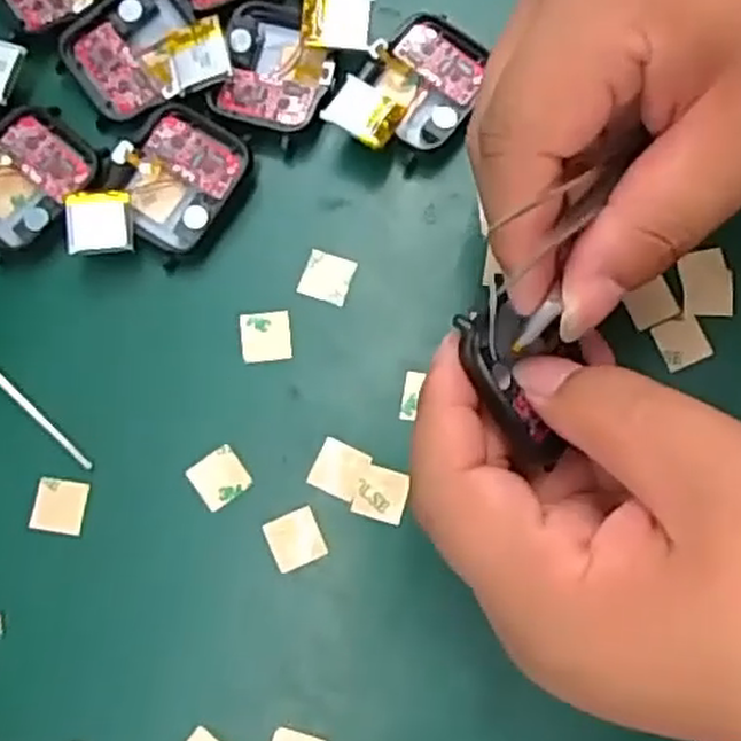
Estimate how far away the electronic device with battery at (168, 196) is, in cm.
27.8
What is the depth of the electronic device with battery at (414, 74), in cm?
28.6
